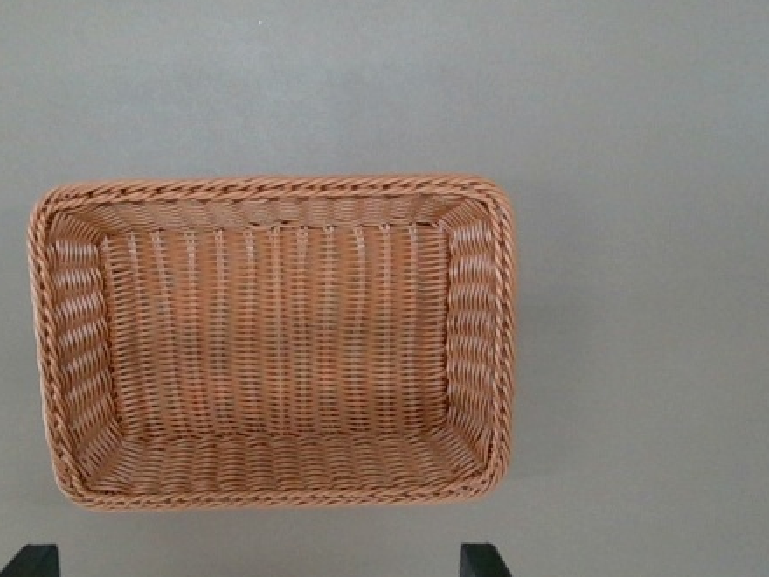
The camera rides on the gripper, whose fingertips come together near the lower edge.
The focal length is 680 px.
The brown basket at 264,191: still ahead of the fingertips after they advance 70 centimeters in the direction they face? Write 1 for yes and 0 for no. 0
